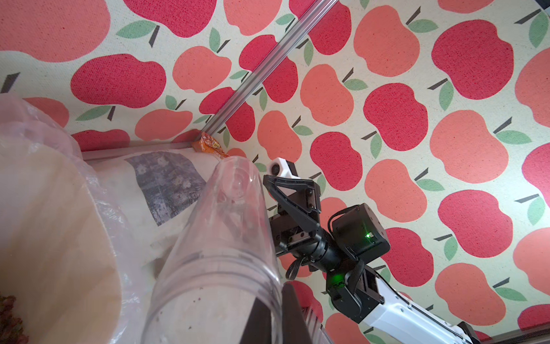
Less than 40 centimetres from the camera: is that where the point at [102, 316] is?
Answer: Yes.
Less than 200 centimetres from the camera: is that where the point at [292, 57] is?
Answer: Yes.
Less than 30 centimetres from the camera: is that where the point at [178, 118] is?
Answer: No.
Less than 40 centimetres from the camera: is that where the point at [183, 124] is?
Answer: No.
